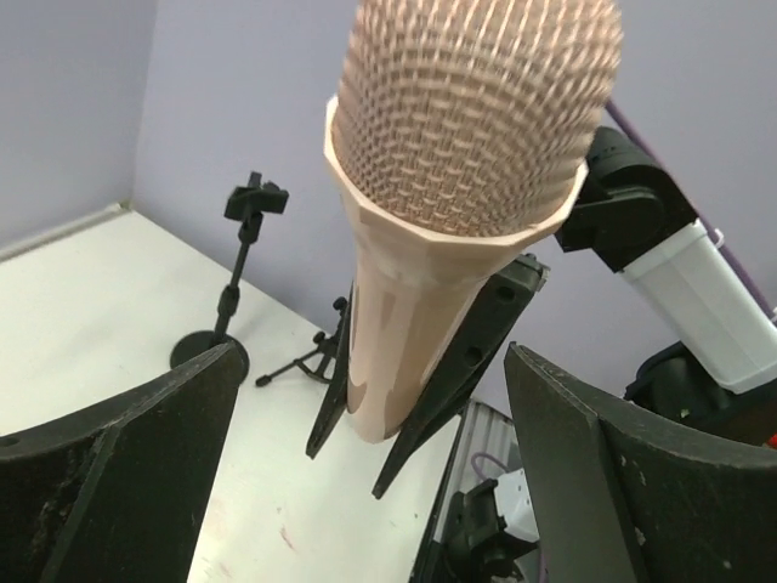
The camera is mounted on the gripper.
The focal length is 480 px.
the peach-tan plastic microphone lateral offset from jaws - right by 1.6 cm
